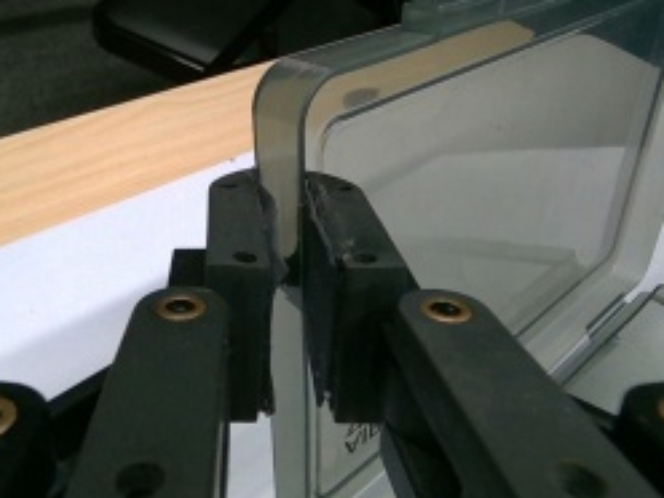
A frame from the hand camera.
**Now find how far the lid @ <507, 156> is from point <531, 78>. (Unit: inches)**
About 0.9in.

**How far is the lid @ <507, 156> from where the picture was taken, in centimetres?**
About 17.2cm.

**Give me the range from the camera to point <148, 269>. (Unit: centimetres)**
About 25.5cm.

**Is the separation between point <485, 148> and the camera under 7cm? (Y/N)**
N.

